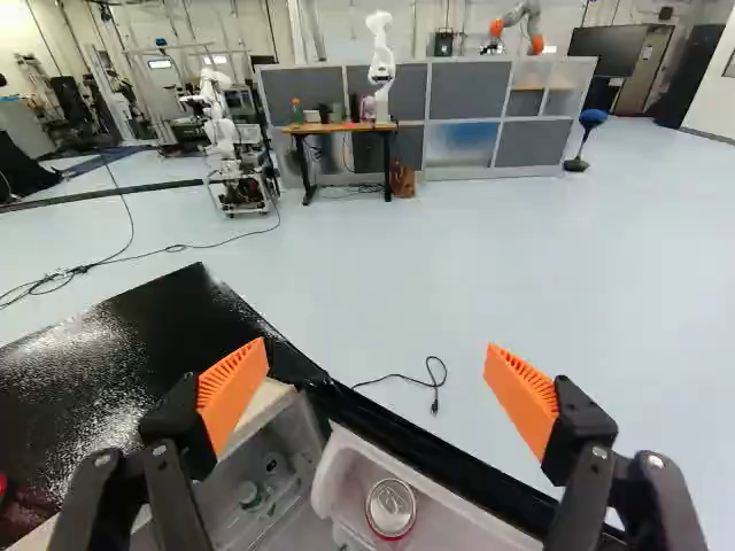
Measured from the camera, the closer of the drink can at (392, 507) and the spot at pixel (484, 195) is the drink can at (392, 507).
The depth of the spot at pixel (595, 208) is two hundred seventy centimetres.
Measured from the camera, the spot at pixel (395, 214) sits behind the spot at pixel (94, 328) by two hundred twenty-six centimetres.
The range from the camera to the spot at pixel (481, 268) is one hundred ninety-one centimetres.
